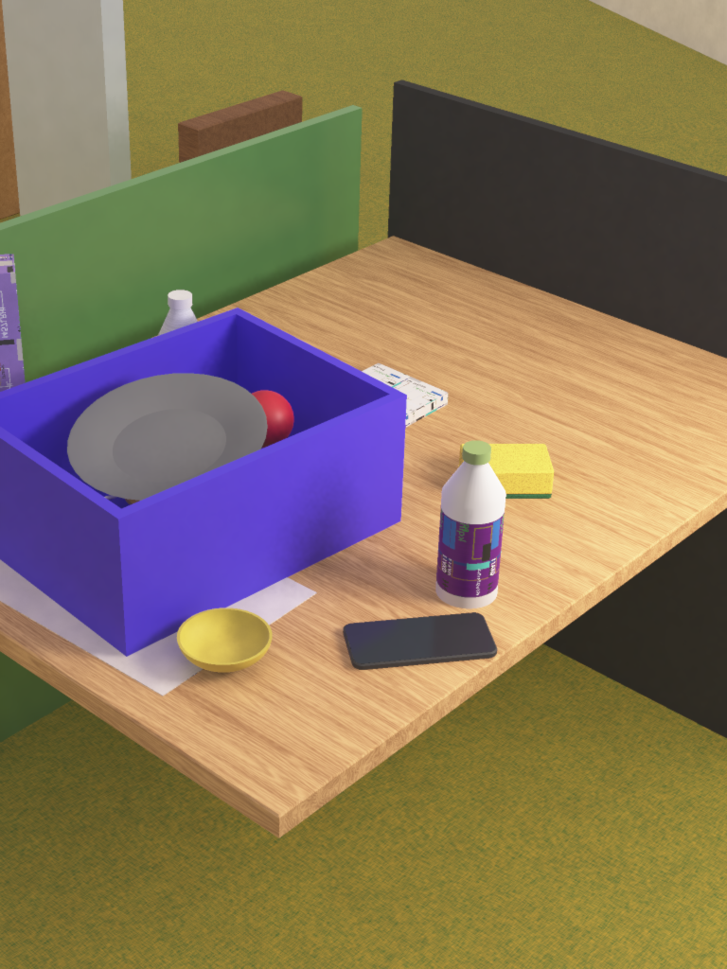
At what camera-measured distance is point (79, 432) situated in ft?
6.03

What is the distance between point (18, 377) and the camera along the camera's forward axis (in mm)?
1916

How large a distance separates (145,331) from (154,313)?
3.1cm

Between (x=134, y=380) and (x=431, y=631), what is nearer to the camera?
(x=431, y=631)

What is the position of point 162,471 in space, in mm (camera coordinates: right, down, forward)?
(-221, -14, 1797)

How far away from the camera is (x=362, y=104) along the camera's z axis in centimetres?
523.7

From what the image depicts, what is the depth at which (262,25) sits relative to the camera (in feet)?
19.60

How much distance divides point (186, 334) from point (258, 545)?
0.33 m

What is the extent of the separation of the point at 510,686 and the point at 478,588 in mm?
960

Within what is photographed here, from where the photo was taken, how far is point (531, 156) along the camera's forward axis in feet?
7.98

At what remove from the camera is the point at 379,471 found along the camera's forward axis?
6.144 ft

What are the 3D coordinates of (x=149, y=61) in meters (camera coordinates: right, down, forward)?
(-0.728, -1.436, 5.556)

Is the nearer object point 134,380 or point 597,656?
point 134,380

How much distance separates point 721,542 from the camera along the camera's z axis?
8.092ft

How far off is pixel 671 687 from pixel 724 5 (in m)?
3.69

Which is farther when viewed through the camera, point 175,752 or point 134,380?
point 134,380

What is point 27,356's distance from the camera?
2.30 m
